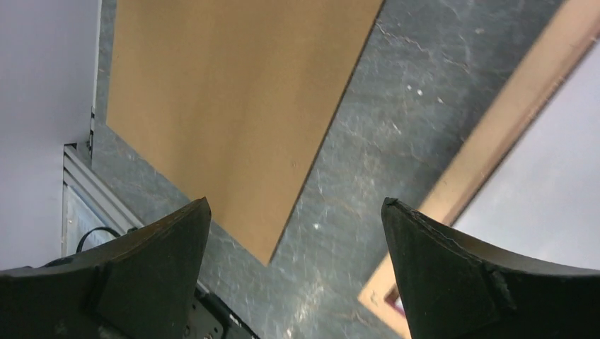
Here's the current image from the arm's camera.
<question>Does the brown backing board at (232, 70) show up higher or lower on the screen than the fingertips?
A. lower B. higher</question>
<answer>B. higher</answer>
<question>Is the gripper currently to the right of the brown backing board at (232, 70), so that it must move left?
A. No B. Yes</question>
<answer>B. Yes</answer>
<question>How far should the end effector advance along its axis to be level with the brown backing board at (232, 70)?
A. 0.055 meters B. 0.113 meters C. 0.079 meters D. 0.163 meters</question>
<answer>D. 0.163 meters</answer>
